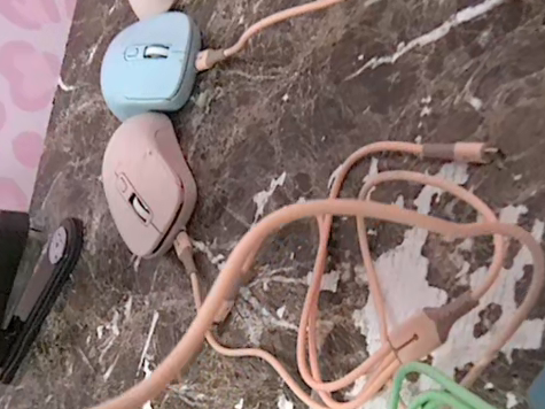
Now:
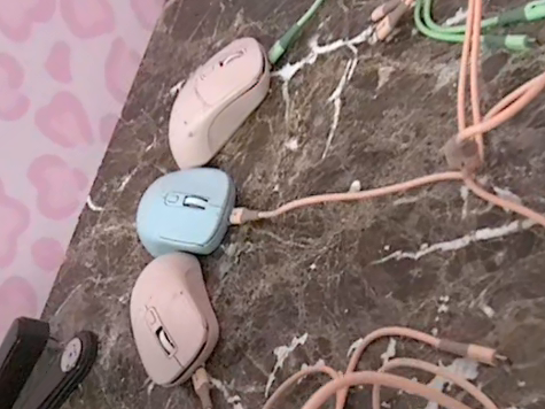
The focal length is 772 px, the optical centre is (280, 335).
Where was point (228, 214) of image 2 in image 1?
[193, 59]
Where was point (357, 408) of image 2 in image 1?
[342, 242]
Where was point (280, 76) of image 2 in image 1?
out of view
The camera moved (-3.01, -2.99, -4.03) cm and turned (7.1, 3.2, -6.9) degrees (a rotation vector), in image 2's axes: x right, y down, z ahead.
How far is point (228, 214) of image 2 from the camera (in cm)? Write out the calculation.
In image 1: (193, 59)
Lens distortion: small, but non-square pixels can throw off triangulation
Estimated depth ≈ 55.1 cm
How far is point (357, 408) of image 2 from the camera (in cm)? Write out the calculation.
In image 1: (342, 242)
Lens distortion: small, but non-square pixels can throw off triangulation
Estimated depth ≈ 41.5 cm
